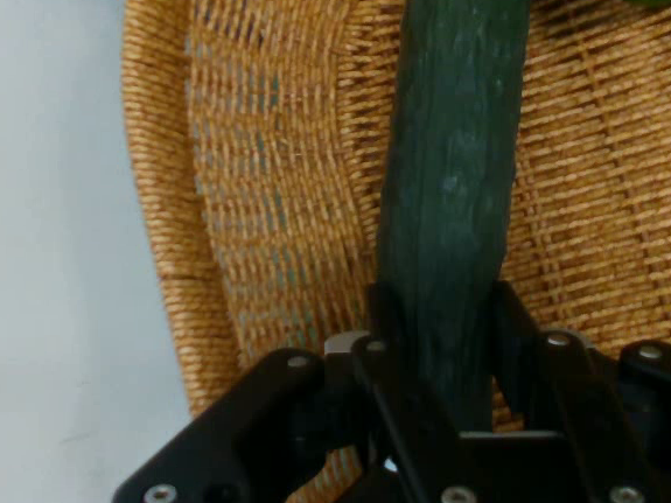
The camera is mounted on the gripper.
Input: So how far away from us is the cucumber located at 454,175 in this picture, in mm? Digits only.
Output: 185
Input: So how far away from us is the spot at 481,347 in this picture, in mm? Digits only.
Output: 188
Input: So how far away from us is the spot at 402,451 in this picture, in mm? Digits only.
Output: 106
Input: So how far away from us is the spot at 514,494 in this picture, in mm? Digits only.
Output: 106
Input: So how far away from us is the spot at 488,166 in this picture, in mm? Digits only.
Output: 186
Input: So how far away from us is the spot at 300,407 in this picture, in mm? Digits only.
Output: 140
